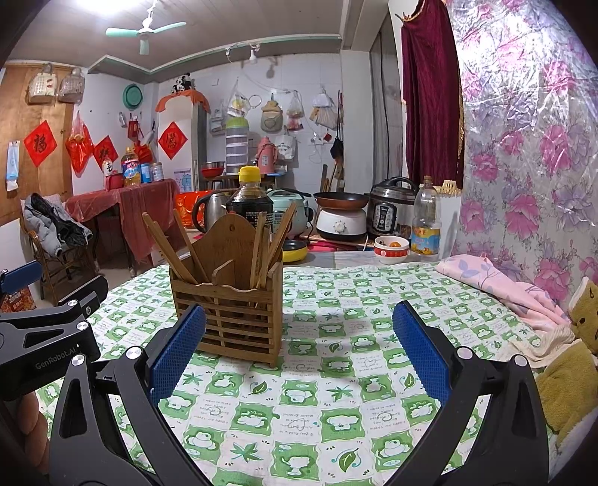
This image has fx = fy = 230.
Q1. Give me the depth of the green-checked tablecloth near (336, 418). Use a full sentence.
A1. The range from the camera to the green-checked tablecloth near (336, 418) is 18.8 centimetres.

Q2. Find the depth of the wooden holder near (228, 318). Use a full sentence.
A2. The camera sees the wooden holder near (228, 318) at a depth of 26.9 centimetres.

Q3. Which has the larger distance to the camera, the spot at pixel (231, 323) or the spot at pixel (447, 141)? Use a full sentence.
A3. In this photo, of the spot at pixel (231, 323) and the spot at pixel (447, 141), the more distant one is the spot at pixel (447, 141).

Q4. Who's farther from the camera here, the spot at pixel (253, 54) or the spot at pixel (415, 157)? Use a full sentence.
A4. Of the spot at pixel (253, 54) and the spot at pixel (415, 157), the one sitting further away is the spot at pixel (253, 54).

Q5. Do you think the spot at pixel (223, 168) or the spot at pixel (145, 366) is closer to the camera? Use a full sentence.
A5. Of the spot at pixel (223, 168) and the spot at pixel (145, 366), the shallower in depth is the spot at pixel (145, 366).

Q6. What is the depth value of the spot at pixel (452, 226)? Use a full sentence.
A6. From the lens, the spot at pixel (452, 226) is about 74.2 centimetres away.

